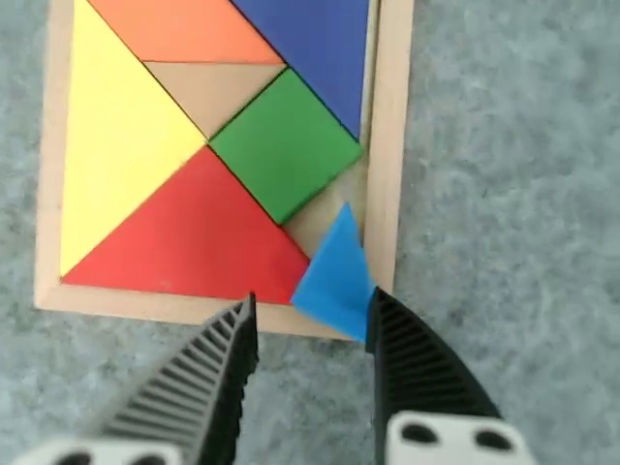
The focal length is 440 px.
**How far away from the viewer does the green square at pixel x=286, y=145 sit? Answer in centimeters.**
15.0 centimeters

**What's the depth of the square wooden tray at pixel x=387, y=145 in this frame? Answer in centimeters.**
14.5 centimeters

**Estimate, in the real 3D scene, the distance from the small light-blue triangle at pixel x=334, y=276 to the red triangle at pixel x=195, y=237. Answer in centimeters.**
5.3 centimeters

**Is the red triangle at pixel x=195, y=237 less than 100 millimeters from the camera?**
no

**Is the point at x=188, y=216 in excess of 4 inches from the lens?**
yes

